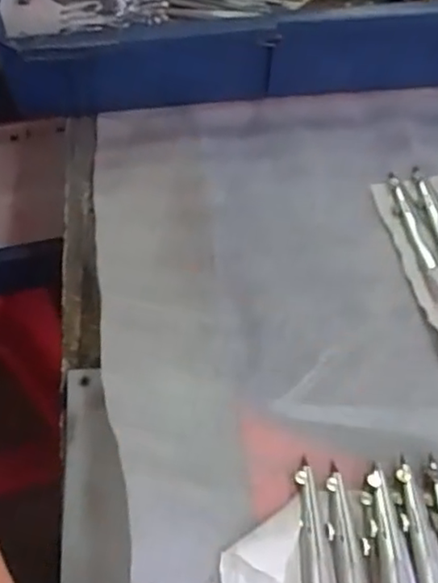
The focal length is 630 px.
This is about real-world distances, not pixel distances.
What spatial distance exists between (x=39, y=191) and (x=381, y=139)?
1.218ft

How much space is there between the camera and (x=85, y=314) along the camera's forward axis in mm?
395

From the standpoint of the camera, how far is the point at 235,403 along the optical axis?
349 mm

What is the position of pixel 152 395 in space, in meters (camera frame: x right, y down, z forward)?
(-0.036, 0.055, 0.332)

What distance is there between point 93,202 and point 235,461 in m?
0.22

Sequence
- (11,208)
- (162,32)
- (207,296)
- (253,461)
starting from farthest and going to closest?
1. (11,208)
2. (162,32)
3. (207,296)
4. (253,461)

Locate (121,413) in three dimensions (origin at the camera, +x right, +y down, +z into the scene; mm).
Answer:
(-50, 62, 316)

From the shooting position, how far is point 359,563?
12.05 inches

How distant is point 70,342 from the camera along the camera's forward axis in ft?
1.25

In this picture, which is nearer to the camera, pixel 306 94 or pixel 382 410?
pixel 382 410

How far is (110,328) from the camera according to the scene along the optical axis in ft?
1.17

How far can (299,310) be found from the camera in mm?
394

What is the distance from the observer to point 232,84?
1.625 feet

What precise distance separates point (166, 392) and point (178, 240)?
12.3 cm

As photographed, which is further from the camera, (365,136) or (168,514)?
(365,136)

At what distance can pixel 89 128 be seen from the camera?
0.50m

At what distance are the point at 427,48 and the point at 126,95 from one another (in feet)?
0.74

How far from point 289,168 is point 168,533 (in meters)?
0.28

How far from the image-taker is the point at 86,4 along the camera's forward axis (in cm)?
47.3

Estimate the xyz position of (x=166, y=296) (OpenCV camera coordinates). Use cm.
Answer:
(-3.4, 0.3, 38.9)

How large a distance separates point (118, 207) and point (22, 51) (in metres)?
0.13

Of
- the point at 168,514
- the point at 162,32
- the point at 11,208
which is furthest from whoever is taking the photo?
the point at 11,208
